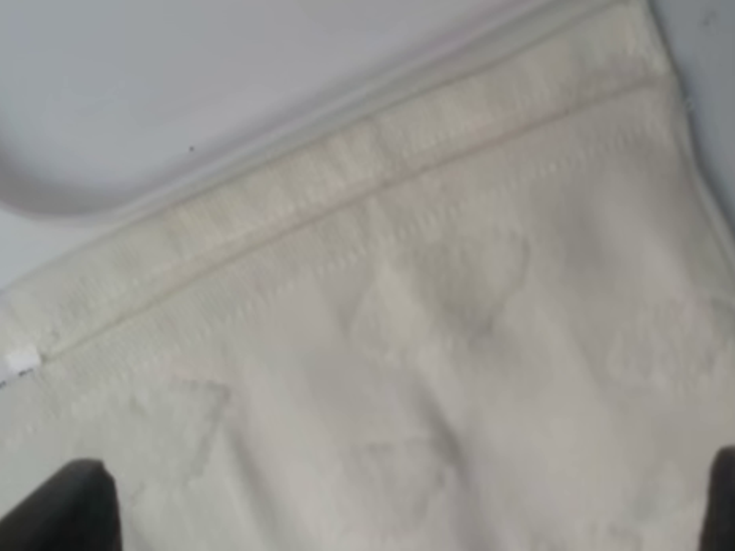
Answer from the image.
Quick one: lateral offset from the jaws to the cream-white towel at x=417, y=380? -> Roughly 9 mm right for the cream-white towel at x=417, y=380.
